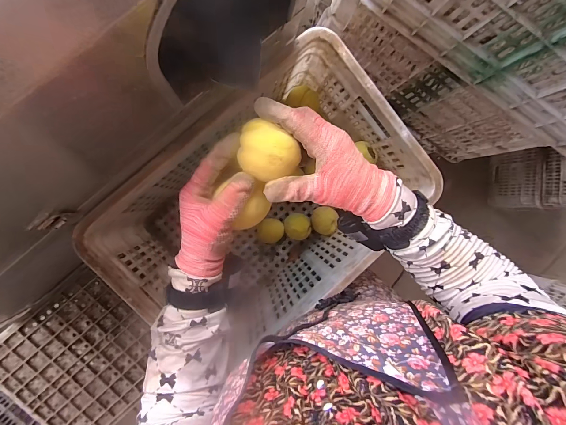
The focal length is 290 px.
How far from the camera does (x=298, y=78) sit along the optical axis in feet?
2.037

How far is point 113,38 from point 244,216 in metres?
0.183

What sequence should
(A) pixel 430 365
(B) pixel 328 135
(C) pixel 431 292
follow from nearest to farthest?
(A) pixel 430 365, (B) pixel 328 135, (C) pixel 431 292

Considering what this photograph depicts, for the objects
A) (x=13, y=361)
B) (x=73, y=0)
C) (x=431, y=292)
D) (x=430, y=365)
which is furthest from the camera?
(x=13, y=361)

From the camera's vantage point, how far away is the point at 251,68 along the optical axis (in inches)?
14.91

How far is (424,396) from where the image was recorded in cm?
19.9

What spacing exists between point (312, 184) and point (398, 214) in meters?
0.100

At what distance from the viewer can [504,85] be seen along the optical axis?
0.491m

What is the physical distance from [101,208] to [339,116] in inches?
19.30

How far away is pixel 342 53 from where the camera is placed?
478 mm

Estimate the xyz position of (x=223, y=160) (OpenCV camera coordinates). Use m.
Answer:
(-0.062, -0.054, 0.299)

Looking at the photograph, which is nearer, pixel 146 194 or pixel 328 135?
pixel 328 135

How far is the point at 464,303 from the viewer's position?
313mm

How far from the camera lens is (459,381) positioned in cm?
20.1

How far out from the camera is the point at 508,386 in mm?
180

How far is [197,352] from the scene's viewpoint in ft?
1.060

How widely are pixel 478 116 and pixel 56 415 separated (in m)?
1.225

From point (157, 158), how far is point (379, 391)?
407 mm

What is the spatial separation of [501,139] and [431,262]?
1.598 feet

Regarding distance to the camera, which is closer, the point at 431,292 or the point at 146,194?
the point at 431,292

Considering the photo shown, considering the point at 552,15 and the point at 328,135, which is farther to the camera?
the point at 552,15

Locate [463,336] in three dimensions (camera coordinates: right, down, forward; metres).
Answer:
(0.138, 0.095, 0.220)

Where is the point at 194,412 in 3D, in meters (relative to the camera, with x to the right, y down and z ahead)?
(-0.099, 0.222, 0.319)
